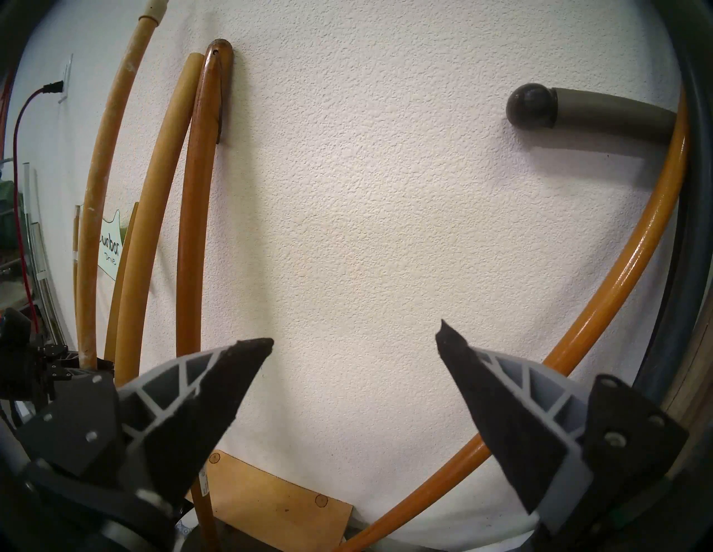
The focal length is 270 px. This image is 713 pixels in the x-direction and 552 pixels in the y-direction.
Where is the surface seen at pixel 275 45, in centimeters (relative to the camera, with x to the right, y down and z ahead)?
(-9.1, -27.1, 28.1)

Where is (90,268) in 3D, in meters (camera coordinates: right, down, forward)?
(-0.257, -0.004, 0.223)

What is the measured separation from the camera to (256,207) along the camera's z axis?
0.353m

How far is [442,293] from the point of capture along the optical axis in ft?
1.015

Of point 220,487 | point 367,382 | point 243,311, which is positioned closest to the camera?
point 367,382

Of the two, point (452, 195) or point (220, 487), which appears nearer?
point (452, 195)

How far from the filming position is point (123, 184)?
0.428 m

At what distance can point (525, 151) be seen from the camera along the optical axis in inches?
9.46

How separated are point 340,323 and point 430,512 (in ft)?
1.441

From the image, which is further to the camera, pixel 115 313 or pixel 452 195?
pixel 115 313

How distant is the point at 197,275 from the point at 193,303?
3.6cm

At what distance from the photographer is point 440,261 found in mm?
299

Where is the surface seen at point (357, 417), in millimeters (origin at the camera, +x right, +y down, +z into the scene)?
(8, 228, 412)

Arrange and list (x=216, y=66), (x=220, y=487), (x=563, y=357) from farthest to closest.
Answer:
1. (x=220, y=487)
2. (x=216, y=66)
3. (x=563, y=357)

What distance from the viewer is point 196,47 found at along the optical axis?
309 millimetres

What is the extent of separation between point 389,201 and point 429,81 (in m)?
0.128

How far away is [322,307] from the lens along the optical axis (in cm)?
36.6

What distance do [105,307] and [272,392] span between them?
1.589 ft

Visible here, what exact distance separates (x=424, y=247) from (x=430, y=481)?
0.248 m

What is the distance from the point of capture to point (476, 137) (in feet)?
0.824

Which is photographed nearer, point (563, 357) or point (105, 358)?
point (563, 357)

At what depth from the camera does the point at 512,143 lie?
242mm

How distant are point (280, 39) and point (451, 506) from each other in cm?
77.2
